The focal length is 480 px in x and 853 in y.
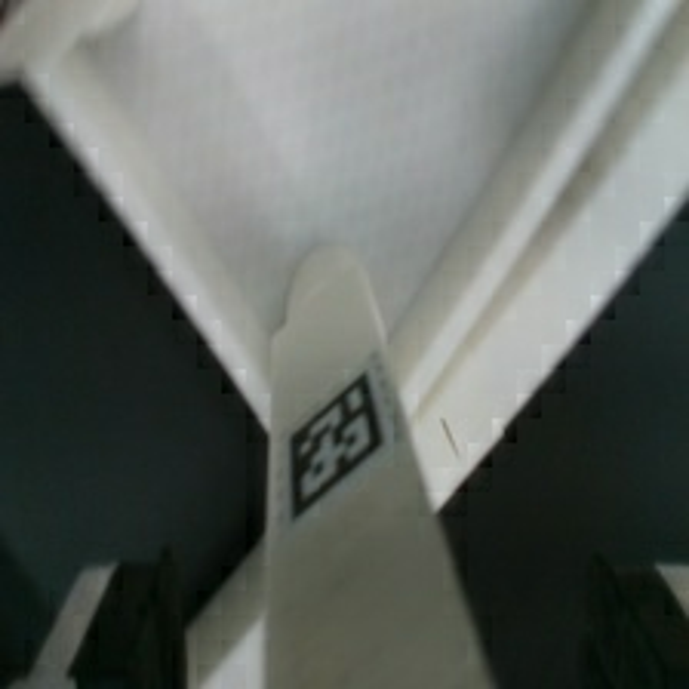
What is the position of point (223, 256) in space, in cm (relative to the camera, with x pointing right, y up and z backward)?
(-4.5, 1.7, -17.4)

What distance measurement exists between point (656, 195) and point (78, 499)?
0.217m

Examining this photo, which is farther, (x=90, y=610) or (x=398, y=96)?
(x=398, y=96)

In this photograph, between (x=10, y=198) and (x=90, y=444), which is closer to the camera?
(x=10, y=198)

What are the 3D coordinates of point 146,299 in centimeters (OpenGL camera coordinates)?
(-7.4, 0.8, -17.7)

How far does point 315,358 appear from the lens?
0.379 feet

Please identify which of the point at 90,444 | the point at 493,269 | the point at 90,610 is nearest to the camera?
the point at 90,610

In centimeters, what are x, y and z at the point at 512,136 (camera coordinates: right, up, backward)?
(5.9, 4.1, -17.5)

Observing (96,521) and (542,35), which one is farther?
(96,521)

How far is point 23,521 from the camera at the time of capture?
7.45 inches

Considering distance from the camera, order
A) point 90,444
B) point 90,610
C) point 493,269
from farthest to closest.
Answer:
point 90,444, point 493,269, point 90,610

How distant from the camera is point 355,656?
0.075 meters

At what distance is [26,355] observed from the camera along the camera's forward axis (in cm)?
17.6

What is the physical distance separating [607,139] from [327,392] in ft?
0.358

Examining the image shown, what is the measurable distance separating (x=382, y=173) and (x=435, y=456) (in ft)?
0.195

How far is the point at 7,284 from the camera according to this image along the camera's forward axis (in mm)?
171

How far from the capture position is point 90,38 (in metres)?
0.155

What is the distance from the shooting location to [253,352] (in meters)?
0.162

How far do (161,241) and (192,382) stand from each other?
46mm

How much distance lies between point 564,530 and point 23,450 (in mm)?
224

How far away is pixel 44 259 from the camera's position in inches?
6.71

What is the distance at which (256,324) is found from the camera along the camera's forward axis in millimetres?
176

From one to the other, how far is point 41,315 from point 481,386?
0.156m
